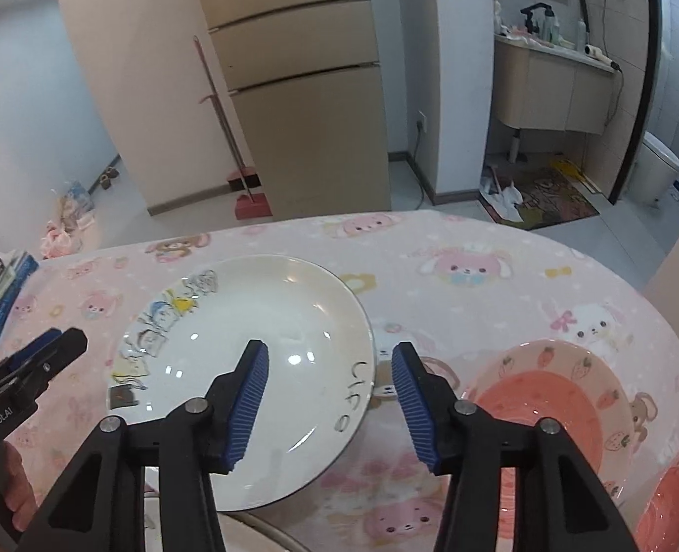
Depth to the fridge @ (308, 87), please. Measure in cm. -> Approximately 86.3 cm.
Can you tell how far the point at (222, 433) is from the camera? Measure in cm. -> Approximately 6.6 cm.
Compute the depth of the white plate @ (279, 314) in camera coordinates. Measure in cm. -> Approximately 24.9 cm.
Check which of the pink tablecloth @ (476, 285) and the point at (268, 248) is farther from the camera. -> The point at (268, 248).
Tell me the distance between the camera and the point at (475, 150). Measure in cm. -> Approximately 118.8 cm.
Say which is nearer to the lens: the point at (289, 136) or the point at (273, 86). -> The point at (273, 86).
